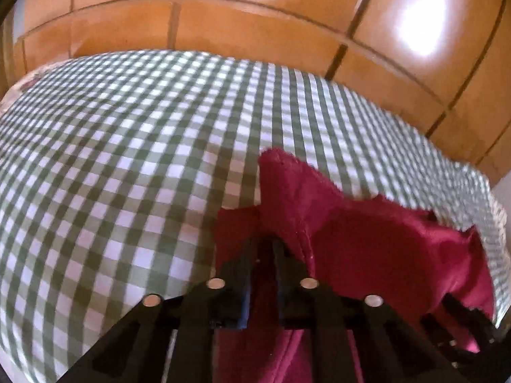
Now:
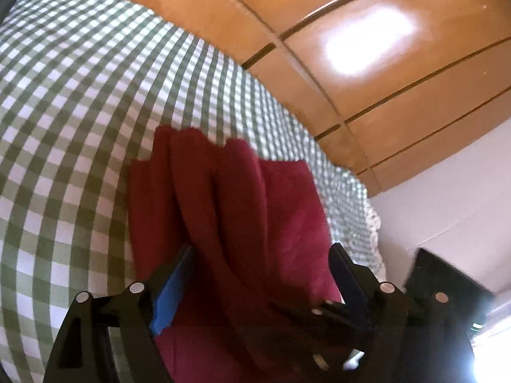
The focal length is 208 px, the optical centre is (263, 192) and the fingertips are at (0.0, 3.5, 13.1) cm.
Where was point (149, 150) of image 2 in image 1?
[237, 195]
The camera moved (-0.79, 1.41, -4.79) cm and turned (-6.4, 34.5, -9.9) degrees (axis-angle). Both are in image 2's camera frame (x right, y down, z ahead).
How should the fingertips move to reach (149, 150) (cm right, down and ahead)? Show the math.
Match in image 1: (237, 195)
Lens distortion: too large to triangulate
Estimated depth ≈ 18.7 cm
Right of the camera ≈ -11.6 cm
Down from the camera ≈ -4.3 cm
Offset = (right, down, depth) - fingertips = (-11.6, -4.3, 18.7) - (0.0, 3.5, 13.1) = (-11.6, -7.8, 5.6) cm
If I closed now, would that point be between the fingertips? no
